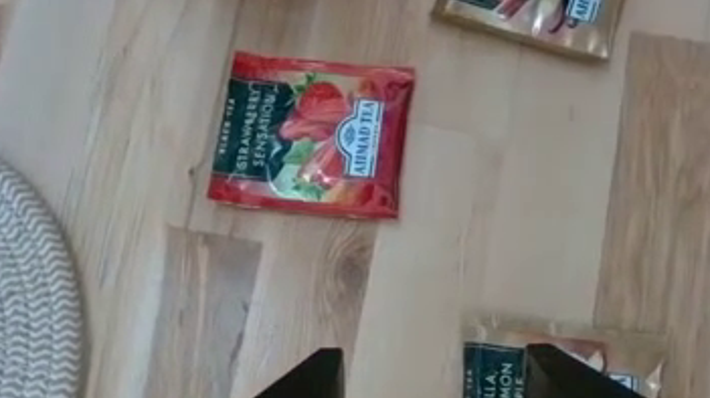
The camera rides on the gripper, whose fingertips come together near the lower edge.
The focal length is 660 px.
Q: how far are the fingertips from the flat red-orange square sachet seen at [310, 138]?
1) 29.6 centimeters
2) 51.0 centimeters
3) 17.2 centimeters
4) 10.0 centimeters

3)

